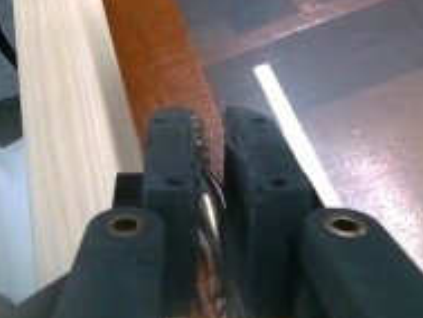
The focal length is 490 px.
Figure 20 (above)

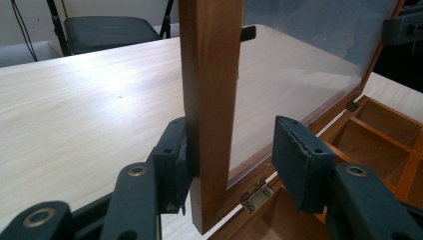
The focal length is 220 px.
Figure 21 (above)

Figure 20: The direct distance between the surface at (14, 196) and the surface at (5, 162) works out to 3.6 cm.
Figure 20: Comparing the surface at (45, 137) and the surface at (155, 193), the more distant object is the surface at (45, 137).
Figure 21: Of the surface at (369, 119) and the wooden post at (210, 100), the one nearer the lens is the wooden post at (210, 100).
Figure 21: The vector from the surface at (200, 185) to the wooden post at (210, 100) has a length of 3.5 cm.
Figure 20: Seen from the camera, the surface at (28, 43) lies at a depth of 25.9 cm.
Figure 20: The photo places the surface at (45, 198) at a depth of 21.3 cm.
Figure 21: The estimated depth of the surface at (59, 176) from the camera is 18.0 cm.
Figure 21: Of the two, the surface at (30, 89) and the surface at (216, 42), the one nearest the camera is the surface at (216, 42).
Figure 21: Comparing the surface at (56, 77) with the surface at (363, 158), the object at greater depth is the surface at (56, 77).
